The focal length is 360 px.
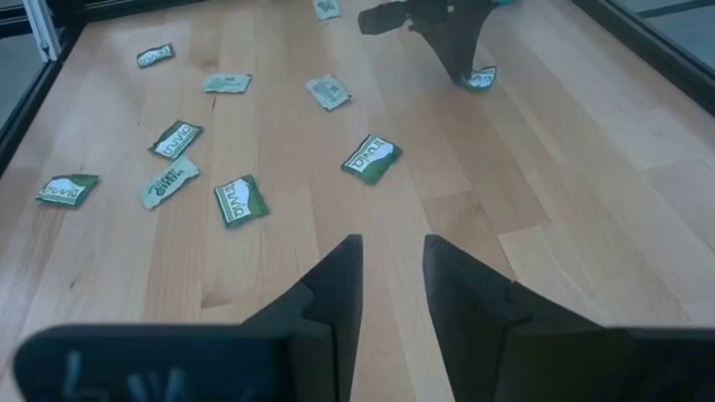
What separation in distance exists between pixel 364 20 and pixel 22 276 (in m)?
0.378

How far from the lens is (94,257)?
31.0 centimetres

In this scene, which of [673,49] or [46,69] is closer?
[673,49]

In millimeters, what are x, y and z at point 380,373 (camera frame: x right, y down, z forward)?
(15, 111, 232)

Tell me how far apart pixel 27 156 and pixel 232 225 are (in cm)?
28.2

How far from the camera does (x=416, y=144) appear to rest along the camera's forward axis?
1.161ft

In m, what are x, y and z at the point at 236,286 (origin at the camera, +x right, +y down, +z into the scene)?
(-0.093, 0.067, 0.280)

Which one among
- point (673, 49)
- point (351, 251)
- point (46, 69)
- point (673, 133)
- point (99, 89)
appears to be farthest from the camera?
point (46, 69)

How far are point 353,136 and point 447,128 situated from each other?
9.4cm

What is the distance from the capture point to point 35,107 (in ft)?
1.513

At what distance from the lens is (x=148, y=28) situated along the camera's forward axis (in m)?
0.557

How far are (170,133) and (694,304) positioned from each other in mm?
478

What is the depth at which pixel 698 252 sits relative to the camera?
0.260m

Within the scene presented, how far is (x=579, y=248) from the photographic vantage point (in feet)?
0.890

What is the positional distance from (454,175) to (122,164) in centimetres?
33.7

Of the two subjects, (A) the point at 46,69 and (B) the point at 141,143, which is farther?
(A) the point at 46,69

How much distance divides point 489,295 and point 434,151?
289 mm

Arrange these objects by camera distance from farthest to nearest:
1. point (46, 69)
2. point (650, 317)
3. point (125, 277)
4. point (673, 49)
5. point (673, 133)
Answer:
point (46, 69), point (673, 49), point (673, 133), point (125, 277), point (650, 317)

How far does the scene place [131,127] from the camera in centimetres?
41.4

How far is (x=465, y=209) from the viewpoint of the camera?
0.994 ft

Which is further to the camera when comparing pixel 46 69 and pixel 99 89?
pixel 46 69

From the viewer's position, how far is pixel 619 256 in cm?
26.4

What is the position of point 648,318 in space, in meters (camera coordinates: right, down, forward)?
(0.191, 0.078, 0.236)
